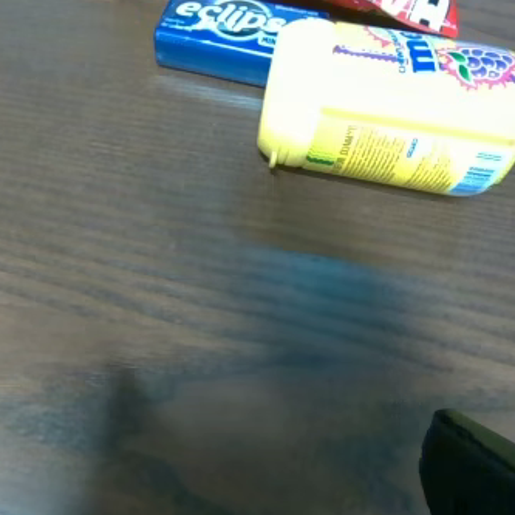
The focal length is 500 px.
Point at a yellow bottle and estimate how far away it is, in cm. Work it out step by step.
Pixel: (398, 109)
Opposite edges: (386, 183), (411, 33)
Size in the image = sqrt((411 - 386)^2 + (183 - 33)^2) = 152 px
Physical size ≈ 5.4 cm
Depth = focal length * physical size / size in the image = 500 * 5.4 / 152 = 17.8 cm
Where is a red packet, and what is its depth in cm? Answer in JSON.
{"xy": [416, 0], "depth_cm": 24.6}
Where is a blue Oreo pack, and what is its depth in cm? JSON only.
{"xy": [220, 27], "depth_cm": 23.0}
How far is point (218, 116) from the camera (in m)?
0.235
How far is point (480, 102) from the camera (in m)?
0.171
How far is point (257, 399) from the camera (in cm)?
17.5
